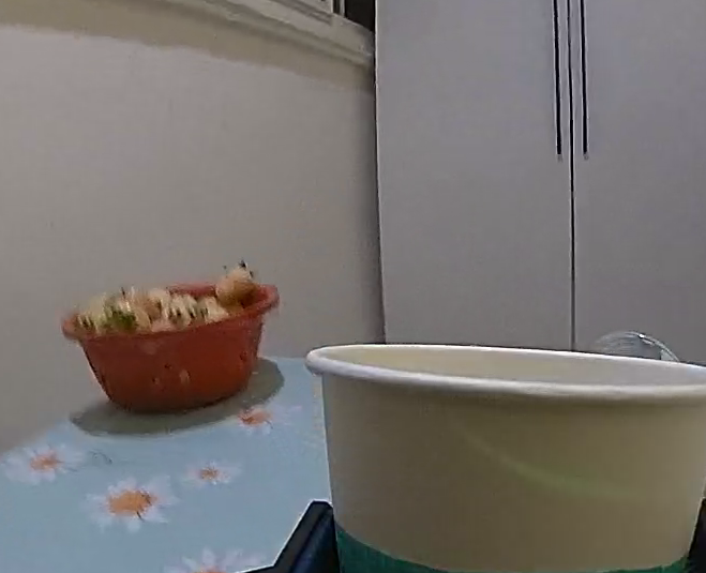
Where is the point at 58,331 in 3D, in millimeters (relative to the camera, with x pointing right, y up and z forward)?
(-394, -49, 809)

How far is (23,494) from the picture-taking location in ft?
1.192

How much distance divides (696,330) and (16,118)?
1500 mm

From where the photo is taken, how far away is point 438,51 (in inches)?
63.39

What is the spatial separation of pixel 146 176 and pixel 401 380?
0.963m

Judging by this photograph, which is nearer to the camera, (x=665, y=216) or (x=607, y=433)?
(x=607, y=433)

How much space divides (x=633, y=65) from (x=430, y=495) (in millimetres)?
1595

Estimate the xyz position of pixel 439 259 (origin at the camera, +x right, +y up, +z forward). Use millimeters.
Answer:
(223, 70, 1697)

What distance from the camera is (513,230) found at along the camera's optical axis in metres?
1.610

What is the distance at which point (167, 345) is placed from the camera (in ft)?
1.498

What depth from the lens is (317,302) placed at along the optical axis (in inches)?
59.28

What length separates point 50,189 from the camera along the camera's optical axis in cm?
79.0

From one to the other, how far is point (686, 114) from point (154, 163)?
1184 mm

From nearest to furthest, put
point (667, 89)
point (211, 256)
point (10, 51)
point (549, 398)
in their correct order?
point (549, 398), point (10, 51), point (211, 256), point (667, 89)

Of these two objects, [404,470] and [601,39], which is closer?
[404,470]

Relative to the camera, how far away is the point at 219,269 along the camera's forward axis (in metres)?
1.161

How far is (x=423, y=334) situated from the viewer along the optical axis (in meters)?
1.751

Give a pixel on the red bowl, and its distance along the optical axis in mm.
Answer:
(174, 362), 466 mm
